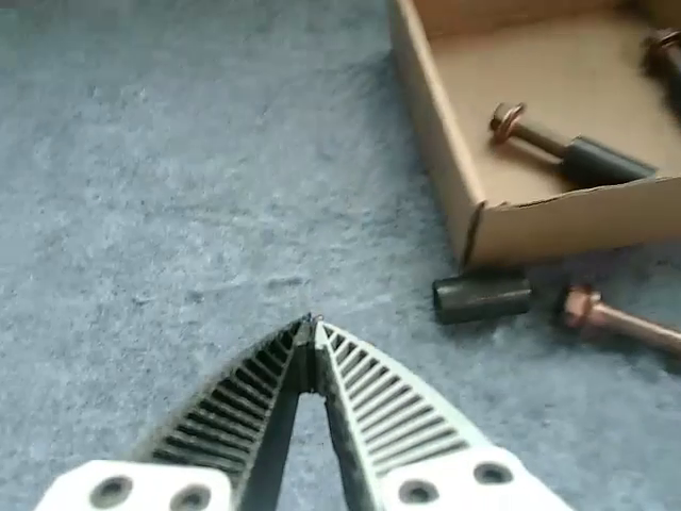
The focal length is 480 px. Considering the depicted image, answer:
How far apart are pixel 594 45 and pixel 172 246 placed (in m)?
0.242

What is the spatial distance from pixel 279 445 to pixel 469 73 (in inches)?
8.80

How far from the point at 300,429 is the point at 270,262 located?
7.4 centimetres

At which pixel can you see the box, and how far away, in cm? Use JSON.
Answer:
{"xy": [576, 224], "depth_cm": 18.0}

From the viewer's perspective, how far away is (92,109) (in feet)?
0.934

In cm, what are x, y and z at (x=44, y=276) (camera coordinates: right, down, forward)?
(-14.1, 1.0, 22.9)

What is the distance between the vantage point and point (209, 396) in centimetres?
9.7

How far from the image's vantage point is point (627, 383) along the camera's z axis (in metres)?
0.174

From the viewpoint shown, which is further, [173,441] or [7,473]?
[7,473]

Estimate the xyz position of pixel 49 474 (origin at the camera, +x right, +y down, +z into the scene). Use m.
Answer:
(-0.111, 0.083, 0.183)

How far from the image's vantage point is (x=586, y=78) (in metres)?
0.247

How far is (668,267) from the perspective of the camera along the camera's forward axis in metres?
0.193

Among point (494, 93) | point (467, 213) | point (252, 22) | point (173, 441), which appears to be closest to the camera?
point (173, 441)

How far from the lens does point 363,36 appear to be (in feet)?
0.942

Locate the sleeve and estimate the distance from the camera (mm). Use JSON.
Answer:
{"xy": [482, 297], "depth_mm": 184}

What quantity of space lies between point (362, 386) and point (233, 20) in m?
0.283

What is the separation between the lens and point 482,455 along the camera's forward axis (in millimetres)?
80

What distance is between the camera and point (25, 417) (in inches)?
7.69

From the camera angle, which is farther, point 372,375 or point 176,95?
point 176,95
